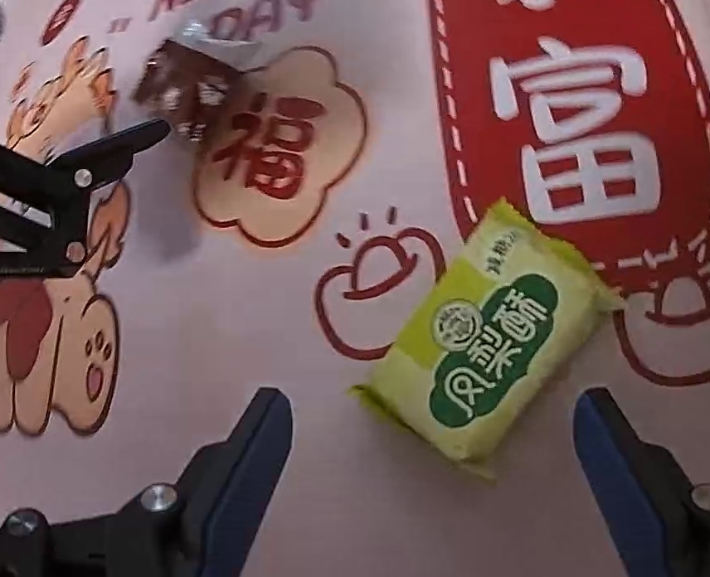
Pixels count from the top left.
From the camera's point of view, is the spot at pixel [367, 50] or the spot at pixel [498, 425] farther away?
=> The spot at pixel [367, 50].
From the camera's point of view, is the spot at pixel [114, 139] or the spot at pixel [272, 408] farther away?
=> The spot at pixel [114, 139].
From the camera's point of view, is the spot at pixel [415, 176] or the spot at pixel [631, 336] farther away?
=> The spot at pixel [415, 176].
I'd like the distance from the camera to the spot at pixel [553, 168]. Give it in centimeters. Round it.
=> Approximately 14 cm.
